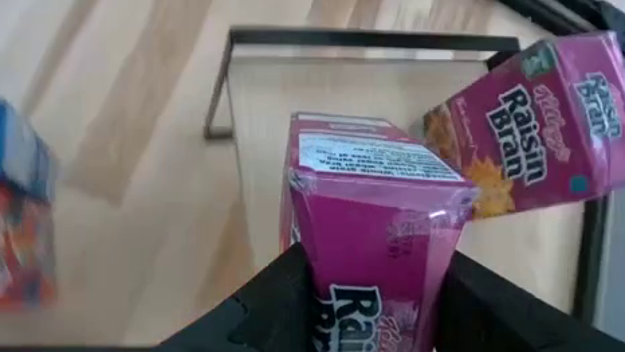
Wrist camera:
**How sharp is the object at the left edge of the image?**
The object at the left edge is noticeably blurred.

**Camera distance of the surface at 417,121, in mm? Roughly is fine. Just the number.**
286

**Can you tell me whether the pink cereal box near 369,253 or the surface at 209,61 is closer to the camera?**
pink cereal box near 369,253

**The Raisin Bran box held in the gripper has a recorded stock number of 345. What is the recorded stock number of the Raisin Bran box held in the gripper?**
The recorded stock number of the box is 345.

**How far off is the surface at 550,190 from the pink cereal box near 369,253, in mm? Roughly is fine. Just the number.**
146

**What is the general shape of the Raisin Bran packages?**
Rectangular box

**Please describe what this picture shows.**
A black gripper is at a small purple Raisin Bran box above a wooden surface, with another Raisin Bran box beside it, a black-framed item beneath, and a blurry blue and red object at the left edge.

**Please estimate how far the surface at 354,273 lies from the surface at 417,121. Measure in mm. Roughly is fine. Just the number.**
216

